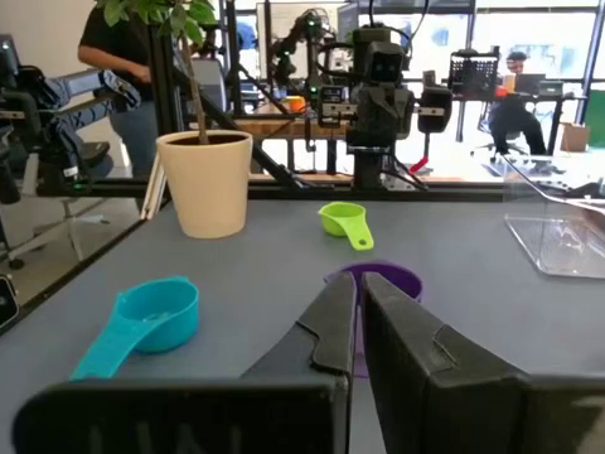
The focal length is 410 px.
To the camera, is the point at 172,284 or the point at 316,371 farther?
the point at 172,284

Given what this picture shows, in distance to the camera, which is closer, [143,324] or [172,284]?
[143,324]

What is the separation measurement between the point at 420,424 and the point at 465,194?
70.9 centimetres

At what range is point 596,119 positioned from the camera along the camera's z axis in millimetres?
3523

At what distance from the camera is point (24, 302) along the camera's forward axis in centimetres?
49.0

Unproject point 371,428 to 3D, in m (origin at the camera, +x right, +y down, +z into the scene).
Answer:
(0.048, 0.140, 0.283)

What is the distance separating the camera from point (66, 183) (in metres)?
0.795

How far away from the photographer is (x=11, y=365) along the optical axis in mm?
355

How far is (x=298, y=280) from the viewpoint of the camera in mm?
464

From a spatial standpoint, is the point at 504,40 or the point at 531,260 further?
the point at 504,40

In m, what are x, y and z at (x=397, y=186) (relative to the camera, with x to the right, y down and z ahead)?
(0.178, -0.076, 0.758)

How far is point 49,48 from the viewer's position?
9.029 ft

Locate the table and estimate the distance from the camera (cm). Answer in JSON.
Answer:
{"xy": [266, 290], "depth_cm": 44.6}

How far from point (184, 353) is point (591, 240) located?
46.6 cm

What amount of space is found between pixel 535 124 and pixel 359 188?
350.9 centimetres

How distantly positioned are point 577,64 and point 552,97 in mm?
338

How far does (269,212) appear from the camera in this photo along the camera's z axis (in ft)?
2.174

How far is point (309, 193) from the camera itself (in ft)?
2.441
